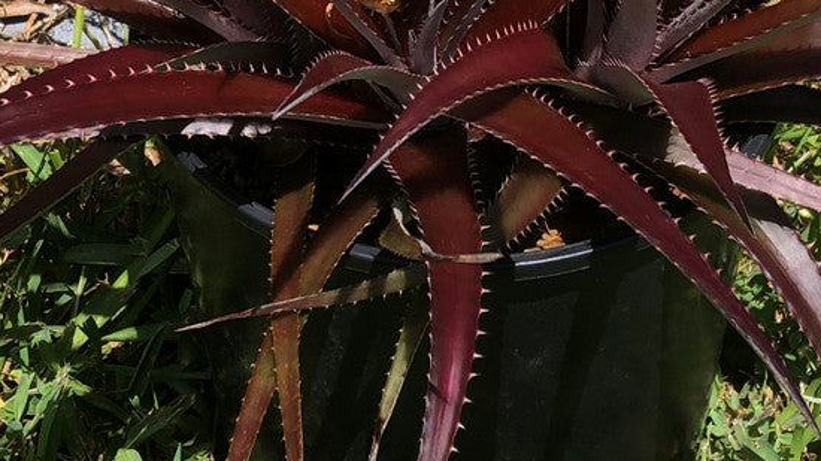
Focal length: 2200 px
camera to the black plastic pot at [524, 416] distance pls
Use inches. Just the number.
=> 35.7
